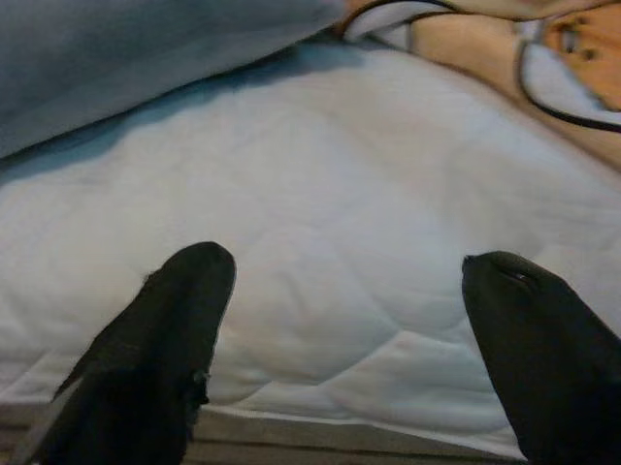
### Where along the depth axis is the point at column 295, row 109, counting from the camera?
approximately 361 mm

### Need depth of the point at column 373, row 317 from the camera.
approximately 263 mm

### what is distance between the point at column 3, row 49 and the point at column 570, row 116
approximately 422 mm

### Work out how far the point at column 53, row 275 is from the point at column 373, row 317.
approximately 248 mm

